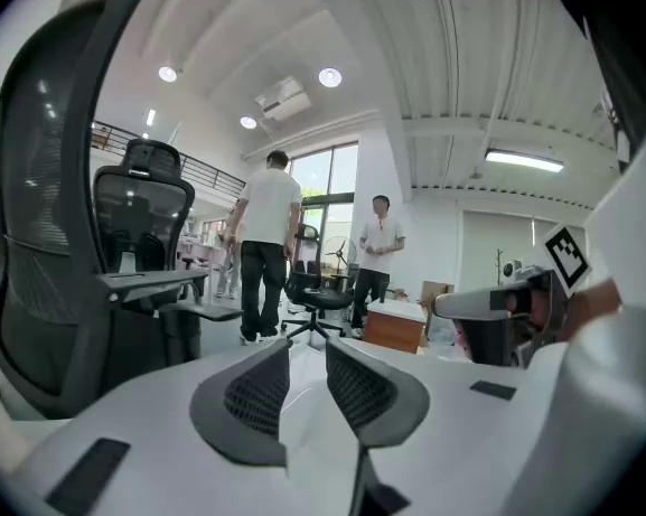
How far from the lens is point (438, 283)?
2898 mm

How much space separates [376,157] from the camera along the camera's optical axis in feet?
11.709

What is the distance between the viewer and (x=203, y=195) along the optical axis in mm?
4333

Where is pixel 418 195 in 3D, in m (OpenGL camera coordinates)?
(1.988, 1.288, -3.193)

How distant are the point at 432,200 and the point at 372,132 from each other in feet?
7.412

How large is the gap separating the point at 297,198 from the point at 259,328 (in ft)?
3.577

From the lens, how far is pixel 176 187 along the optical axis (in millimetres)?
553

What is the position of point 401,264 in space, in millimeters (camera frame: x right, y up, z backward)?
(1592, -137, -3310)

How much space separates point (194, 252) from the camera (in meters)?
1.859

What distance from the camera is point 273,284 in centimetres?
125.6

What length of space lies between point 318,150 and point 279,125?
5.199 ft

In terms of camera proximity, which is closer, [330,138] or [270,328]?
[270,328]

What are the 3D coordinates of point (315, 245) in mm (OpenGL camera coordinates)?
(-84, 133, -1818)

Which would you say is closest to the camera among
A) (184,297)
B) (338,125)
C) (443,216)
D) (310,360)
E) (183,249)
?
(310,360)

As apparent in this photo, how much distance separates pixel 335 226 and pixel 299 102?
11.508ft

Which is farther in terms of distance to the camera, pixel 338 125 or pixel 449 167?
pixel 338 125

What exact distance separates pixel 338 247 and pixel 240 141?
5329 mm

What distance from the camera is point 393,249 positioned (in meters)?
1.772

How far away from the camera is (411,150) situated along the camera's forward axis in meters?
2.127

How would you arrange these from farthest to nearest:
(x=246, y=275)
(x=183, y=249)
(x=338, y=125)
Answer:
(x=338, y=125) → (x=183, y=249) → (x=246, y=275)

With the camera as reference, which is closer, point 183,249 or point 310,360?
point 310,360

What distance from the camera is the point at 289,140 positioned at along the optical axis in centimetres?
440.9

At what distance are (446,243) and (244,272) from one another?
3.476 meters
